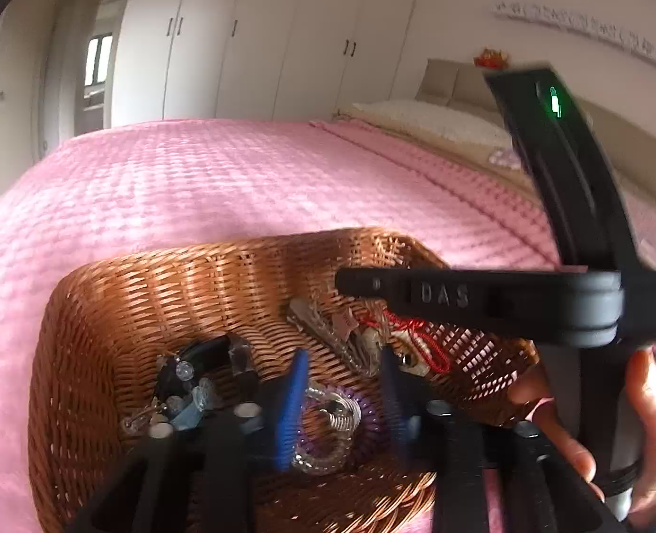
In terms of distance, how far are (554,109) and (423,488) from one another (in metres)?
0.145

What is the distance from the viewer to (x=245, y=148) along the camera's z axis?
0.653 m

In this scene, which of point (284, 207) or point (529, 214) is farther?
point (529, 214)

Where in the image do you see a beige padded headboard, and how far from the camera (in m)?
[459,81], 1.323 m

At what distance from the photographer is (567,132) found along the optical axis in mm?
62

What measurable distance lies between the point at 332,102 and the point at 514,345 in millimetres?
2181

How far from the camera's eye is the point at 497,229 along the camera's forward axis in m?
0.545

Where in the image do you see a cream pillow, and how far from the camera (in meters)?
[421,119], 1.047 meters

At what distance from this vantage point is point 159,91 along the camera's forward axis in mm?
1314

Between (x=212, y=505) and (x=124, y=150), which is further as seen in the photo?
(x=124, y=150)

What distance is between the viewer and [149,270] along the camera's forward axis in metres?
0.166

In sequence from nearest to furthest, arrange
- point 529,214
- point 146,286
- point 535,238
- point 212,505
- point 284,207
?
point 212,505, point 146,286, point 284,207, point 535,238, point 529,214

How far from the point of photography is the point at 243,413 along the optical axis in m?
0.076

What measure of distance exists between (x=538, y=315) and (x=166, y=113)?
1990 millimetres

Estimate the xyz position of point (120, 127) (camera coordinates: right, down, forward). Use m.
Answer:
(-0.791, -0.537, 0.802)

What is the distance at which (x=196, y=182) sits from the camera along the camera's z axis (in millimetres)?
422

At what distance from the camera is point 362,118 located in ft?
4.141

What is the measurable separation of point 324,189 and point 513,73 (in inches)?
16.81

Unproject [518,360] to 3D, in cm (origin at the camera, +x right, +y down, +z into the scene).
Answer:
(12.7, 6.2, 15.7)
